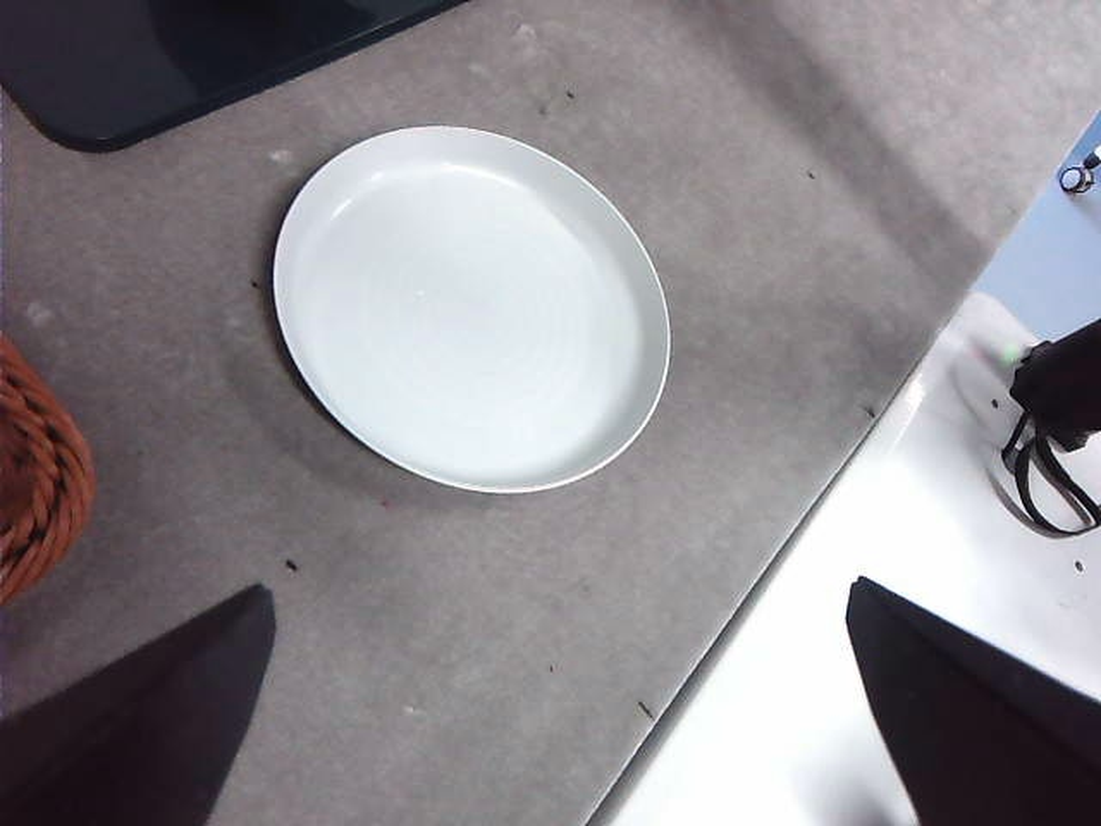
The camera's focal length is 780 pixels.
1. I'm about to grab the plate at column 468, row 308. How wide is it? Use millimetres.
188
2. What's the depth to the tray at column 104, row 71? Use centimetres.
34.3
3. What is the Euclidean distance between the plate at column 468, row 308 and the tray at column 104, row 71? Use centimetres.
18.7
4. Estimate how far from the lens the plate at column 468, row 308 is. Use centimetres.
37.1
